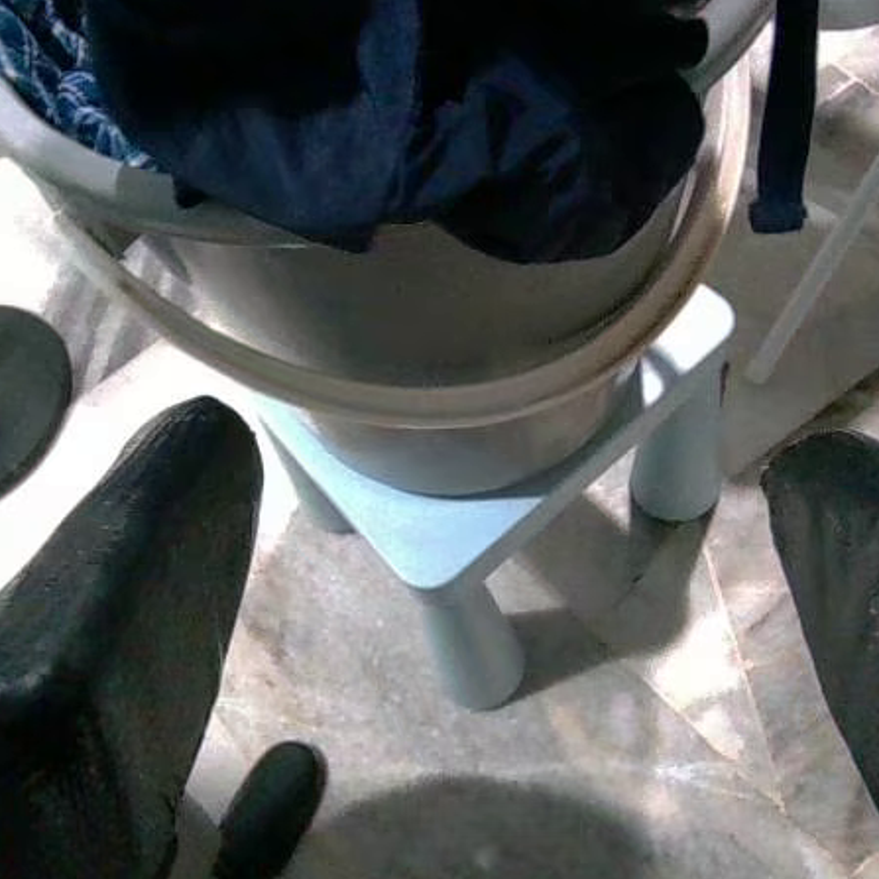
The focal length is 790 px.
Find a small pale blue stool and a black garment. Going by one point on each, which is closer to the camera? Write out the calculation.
Small pale blue stool: pixel (443, 543), depth ~ 52.0 cm
Black garment: pixel (518, 115), depth ~ 19.0 cm
Comparison: 19.0 < 52.0
Closer to the camera: black garment
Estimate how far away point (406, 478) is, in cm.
50.3
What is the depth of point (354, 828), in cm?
69.3
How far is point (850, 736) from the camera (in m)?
0.085
